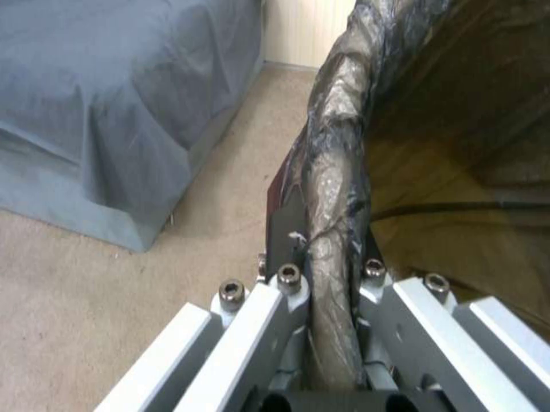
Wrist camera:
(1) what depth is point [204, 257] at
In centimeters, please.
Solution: 56.6
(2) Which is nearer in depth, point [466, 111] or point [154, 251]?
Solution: point [466, 111]
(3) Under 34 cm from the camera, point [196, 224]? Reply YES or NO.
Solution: NO
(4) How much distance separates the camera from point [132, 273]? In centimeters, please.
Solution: 54.6
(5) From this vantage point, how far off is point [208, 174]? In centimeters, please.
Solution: 71.8
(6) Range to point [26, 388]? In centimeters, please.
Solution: 42.8
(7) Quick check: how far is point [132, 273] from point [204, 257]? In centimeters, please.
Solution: 13.8
